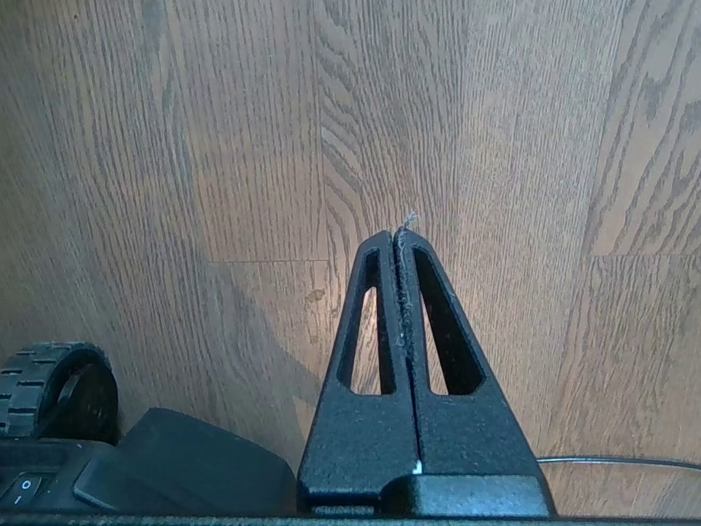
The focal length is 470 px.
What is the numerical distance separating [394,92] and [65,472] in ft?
1.288

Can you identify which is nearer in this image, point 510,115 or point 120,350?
point 510,115

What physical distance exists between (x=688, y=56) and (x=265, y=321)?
454 mm

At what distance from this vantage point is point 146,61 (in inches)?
16.01

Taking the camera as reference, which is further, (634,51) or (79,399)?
(79,399)

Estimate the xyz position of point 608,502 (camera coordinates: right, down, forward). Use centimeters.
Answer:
(32.0, 29.8, 57.4)

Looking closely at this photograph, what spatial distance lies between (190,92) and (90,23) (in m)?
0.095

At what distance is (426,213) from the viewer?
44.7cm

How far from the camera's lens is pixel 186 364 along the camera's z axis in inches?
20.89

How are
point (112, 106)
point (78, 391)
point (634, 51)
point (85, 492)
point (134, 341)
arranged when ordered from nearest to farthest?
point (85, 492)
point (634, 51)
point (112, 106)
point (78, 391)
point (134, 341)

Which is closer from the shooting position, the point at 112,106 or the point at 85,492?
the point at 85,492

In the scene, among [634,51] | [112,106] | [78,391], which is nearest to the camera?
[634,51]

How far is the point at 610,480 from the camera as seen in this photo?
1.840ft

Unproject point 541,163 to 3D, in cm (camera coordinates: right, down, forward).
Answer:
(17.2, -9.0, 42.2)

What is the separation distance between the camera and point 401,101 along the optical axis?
40.9cm

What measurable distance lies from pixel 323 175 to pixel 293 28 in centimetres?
12.5

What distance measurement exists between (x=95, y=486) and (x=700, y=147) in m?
0.562

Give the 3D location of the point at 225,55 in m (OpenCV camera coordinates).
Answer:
(-0.106, -0.177, 0.402)

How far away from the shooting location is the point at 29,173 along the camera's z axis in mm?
452

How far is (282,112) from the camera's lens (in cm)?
41.8

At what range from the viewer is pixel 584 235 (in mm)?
444

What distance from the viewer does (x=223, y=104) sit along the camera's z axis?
0.418 m

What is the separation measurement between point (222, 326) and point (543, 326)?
1.117 feet
